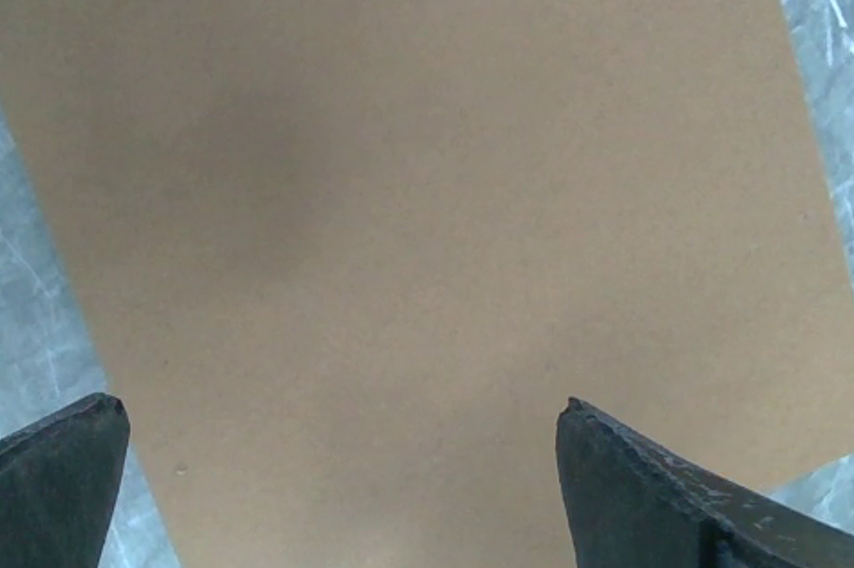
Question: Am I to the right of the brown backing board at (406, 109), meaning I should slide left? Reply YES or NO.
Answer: NO.

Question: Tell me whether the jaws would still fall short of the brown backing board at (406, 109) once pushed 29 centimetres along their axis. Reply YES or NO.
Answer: NO.

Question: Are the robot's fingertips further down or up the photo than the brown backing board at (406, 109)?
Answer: Down.

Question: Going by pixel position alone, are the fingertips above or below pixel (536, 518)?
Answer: Above.

